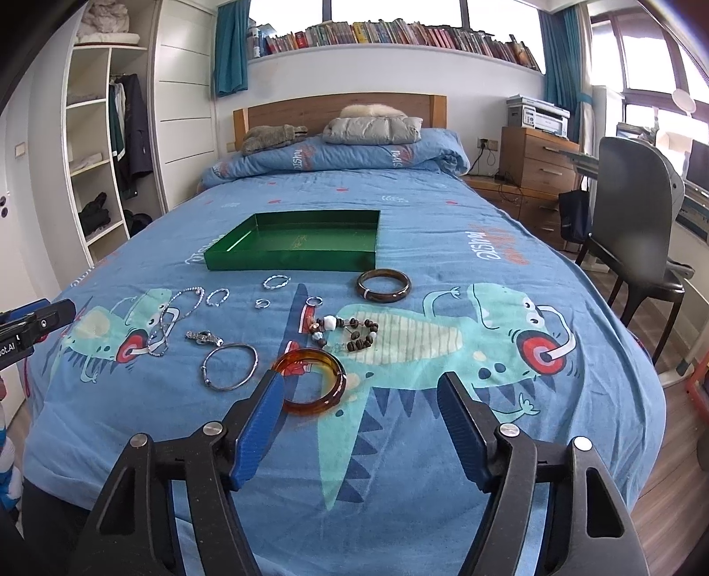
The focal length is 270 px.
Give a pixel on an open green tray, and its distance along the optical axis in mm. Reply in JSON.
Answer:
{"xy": [288, 260], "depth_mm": 409}

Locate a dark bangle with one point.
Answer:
(383, 285)

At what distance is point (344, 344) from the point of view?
0.295 m

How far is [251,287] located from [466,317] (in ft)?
0.991

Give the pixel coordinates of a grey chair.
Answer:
(634, 212)

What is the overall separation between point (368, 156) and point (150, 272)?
1228mm

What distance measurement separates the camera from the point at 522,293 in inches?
13.87

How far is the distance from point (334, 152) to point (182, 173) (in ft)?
3.534

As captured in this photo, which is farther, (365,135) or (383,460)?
(365,135)

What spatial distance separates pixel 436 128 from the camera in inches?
57.71

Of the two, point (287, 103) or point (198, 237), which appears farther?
point (287, 103)

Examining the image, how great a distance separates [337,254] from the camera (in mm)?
397

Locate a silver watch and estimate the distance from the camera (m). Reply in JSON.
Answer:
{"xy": [204, 338], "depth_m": 0.299}

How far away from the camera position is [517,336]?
0.934ft

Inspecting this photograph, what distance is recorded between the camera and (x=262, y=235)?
0.551m

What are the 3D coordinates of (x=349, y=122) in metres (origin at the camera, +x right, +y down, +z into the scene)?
(-0.063, -0.993, 1.268)

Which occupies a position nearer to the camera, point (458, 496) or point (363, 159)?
point (458, 496)

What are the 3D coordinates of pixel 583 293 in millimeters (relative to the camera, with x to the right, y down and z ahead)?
(382, -15, 356)

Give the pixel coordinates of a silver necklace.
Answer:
(171,320)

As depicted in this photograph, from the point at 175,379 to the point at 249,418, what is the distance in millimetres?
255

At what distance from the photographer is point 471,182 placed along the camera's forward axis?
4.923 feet

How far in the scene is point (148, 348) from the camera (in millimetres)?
290

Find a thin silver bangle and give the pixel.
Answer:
(231,366)
